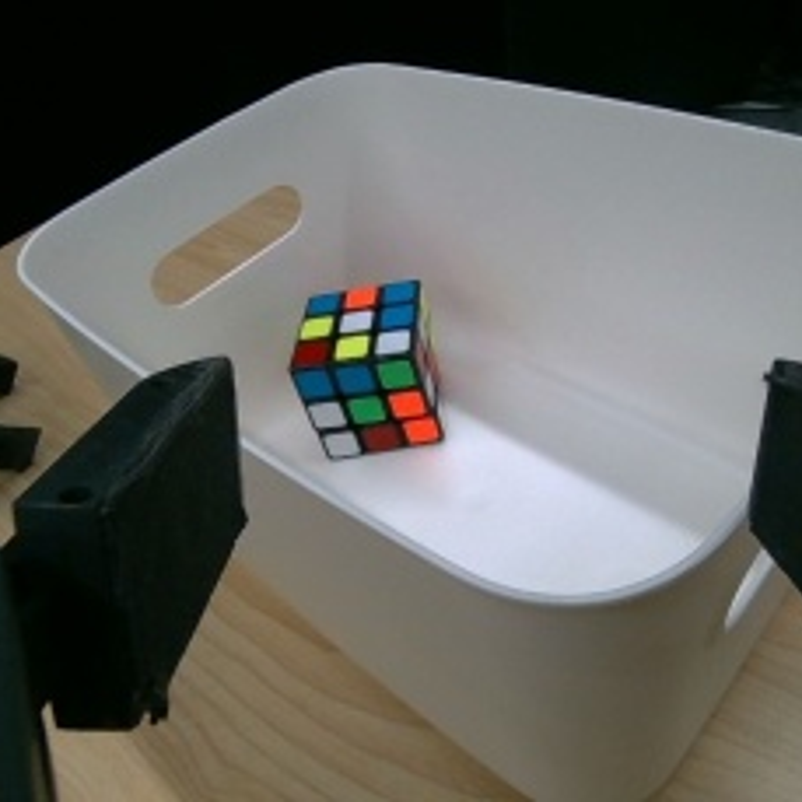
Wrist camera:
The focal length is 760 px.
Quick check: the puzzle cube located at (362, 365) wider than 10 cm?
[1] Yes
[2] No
2
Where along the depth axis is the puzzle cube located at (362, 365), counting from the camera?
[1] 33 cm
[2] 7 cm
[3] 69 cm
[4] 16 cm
1
